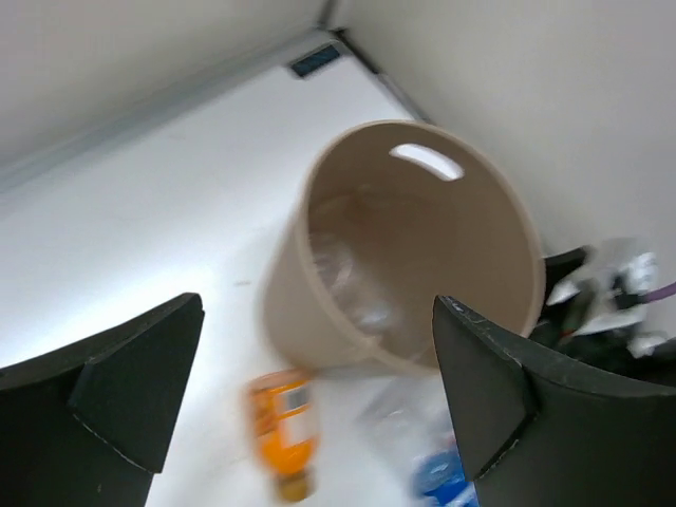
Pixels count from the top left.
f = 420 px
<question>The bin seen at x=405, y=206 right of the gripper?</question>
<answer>Yes.</answer>
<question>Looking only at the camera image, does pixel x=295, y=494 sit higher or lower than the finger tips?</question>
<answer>Lower.</answer>
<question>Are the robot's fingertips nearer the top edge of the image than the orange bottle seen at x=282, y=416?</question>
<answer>Yes.</answer>
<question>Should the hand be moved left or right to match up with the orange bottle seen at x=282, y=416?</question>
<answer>Left.</answer>
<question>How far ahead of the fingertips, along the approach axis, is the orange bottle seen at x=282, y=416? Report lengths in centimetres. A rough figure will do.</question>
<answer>5 cm.</answer>
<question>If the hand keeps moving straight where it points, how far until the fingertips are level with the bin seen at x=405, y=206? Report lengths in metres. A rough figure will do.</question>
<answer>0.21 m.</answer>
